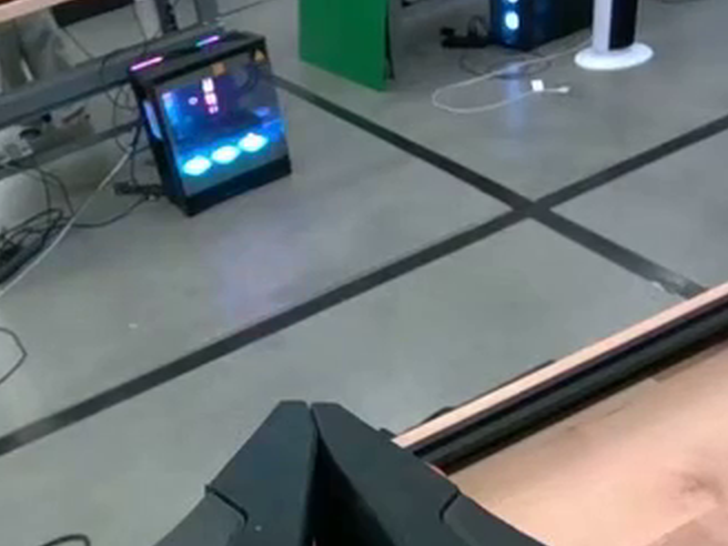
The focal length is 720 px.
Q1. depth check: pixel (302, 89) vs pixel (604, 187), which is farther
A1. pixel (302, 89)

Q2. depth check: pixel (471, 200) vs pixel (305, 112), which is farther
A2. pixel (305, 112)

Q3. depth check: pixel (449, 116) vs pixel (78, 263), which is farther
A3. pixel (449, 116)

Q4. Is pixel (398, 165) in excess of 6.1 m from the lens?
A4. nope

